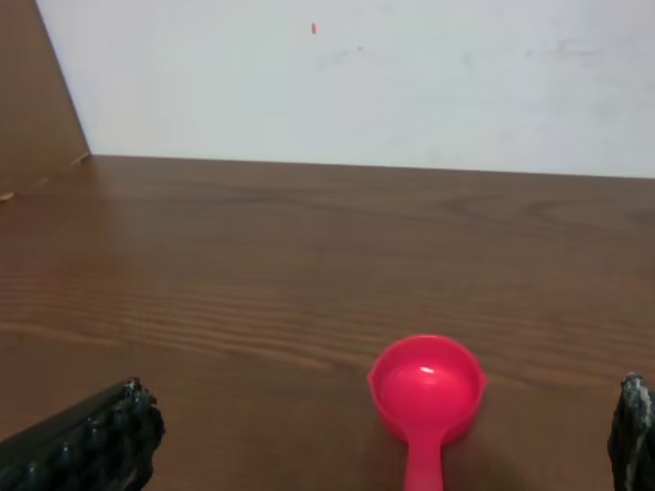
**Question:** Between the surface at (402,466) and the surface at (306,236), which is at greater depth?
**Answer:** the surface at (306,236)

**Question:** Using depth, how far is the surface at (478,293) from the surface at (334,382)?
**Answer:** approximately 14.2 cm

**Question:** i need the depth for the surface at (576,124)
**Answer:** approximately 52.5 cm

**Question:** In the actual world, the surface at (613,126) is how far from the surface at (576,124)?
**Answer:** approximately 4.1 cm

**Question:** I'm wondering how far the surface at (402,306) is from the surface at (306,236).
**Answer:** approximately 14.4 cm

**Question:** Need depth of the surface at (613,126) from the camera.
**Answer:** approximately 51.4 cm

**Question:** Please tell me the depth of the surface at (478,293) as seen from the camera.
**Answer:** approximately 37.9 cm

